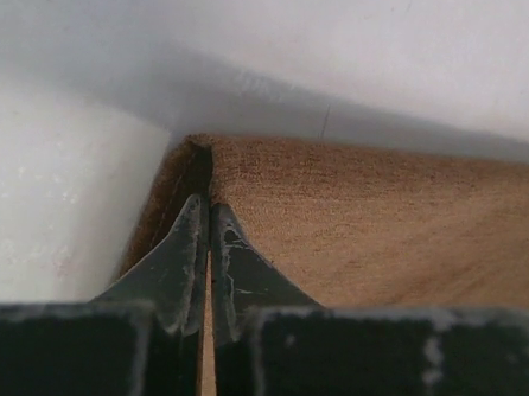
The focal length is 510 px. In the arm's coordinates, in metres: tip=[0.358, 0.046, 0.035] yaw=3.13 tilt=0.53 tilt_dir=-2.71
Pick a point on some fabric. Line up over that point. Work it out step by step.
Fabric: pixel (390, 228)
Where the gripper would land: (178, 165)
Offset right in the picture: about 0.108 m
Offset up in the picture: about -0.080 m
Picture right, in the arm's axes = (cos(yaw), sin(yaw)) = (cos(3.13), sin(3.13)) = (-1.000, 0.012)
Picture up, in the arm's axes = (-sin(yaw), cos(yaw)) = (-0.012, -1.000)
Move = offset right * picture right + offset up * picture up = 0.108 * (-1.000, 0.012) + (-0.080) * (-0.012, -1.000) = (-0.107, 0.081) m
New position = tip + move = (0.358, 0.046) + (-0.107, 0.081) = (0.251, 0.127) m
Length of the move = sqrt((-0.107)^2 + 0.081^2) = 0.134 m
Lined up before the move (within 0.02 m)? 0.134 >= 0.02, so no
